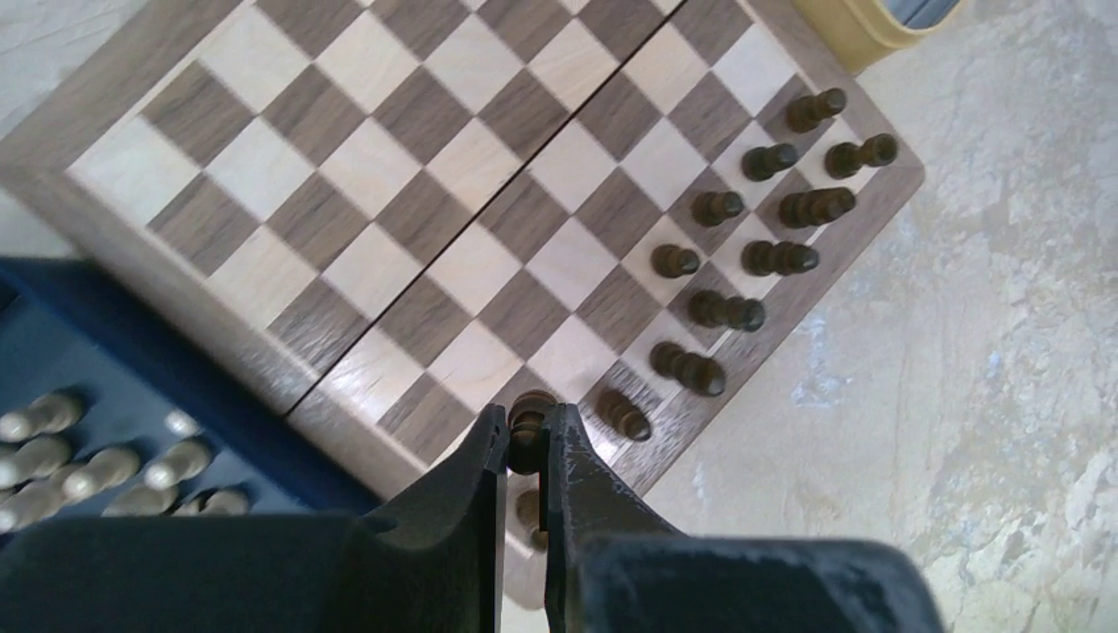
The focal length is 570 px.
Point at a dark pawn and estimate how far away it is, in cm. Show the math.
Pixel: (848, 157)
Endpoints: (825, 166), (897, 144)
Apparent span = √((897 − 825)² + (166 − 144)²) = 75 px
Actual span ≈ 3.2 cm
Depth = focal length × actual span ÷ apparent span = 570 × 3.2 ÷ 75 = 24.3 cm
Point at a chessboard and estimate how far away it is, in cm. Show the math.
Pixel: (382, 183)
Endpoints: (83, 247), (862, 247)
Apparent span = 862 − 83 = 779 px
Actual span ≈ 33.6 cm
Depth = focal length × actual span ÷ apparent span = 570 × 33.6 ÷ 779 = 24.6 cm
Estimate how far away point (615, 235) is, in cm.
25.2
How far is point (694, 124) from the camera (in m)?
0.26
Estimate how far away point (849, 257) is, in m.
0.28
